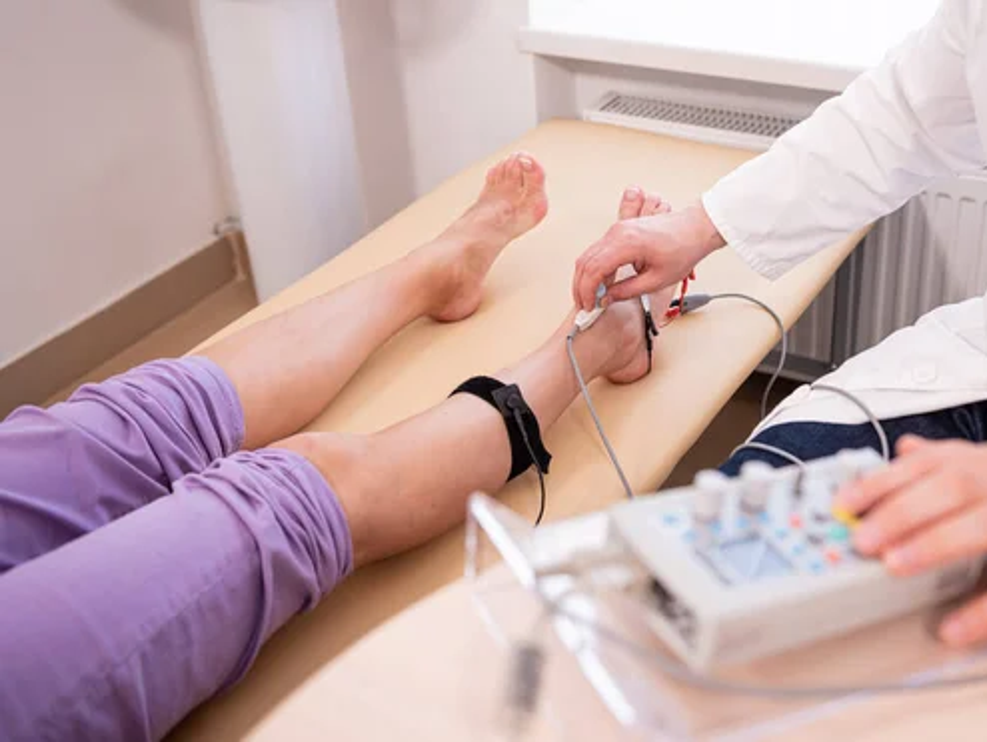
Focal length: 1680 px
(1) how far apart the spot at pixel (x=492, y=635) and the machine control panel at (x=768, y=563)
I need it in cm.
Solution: approximately 19.8 centimeters
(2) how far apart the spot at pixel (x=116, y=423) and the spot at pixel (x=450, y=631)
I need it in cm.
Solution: approximately 54.0 centimeters
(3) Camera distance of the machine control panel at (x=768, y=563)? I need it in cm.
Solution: approximately 112.7 centimeters
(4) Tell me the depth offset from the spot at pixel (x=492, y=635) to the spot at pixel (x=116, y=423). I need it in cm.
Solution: approximately 40.1 centimeters
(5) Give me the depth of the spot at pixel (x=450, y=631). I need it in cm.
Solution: approximately 117.0 centimeters
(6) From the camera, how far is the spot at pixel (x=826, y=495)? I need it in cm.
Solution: approximately 117.2 centimeters
